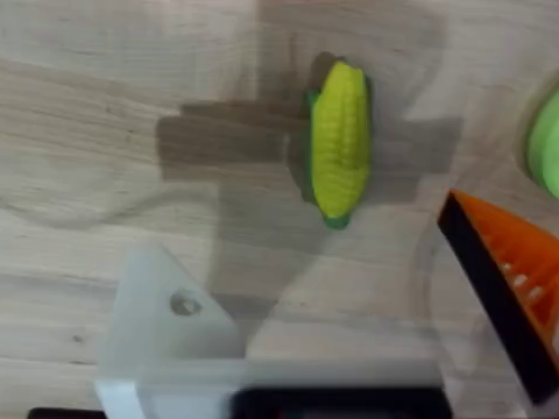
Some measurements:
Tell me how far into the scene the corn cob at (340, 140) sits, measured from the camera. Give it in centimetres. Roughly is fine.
22 centimetres
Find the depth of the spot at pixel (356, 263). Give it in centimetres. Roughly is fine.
29 centimetres
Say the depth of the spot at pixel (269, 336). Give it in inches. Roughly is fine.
12 inches
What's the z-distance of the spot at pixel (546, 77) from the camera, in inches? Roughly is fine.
10 inches
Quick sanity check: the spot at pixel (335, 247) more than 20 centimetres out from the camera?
yes
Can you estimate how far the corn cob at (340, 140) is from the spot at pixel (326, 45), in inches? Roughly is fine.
2 inches
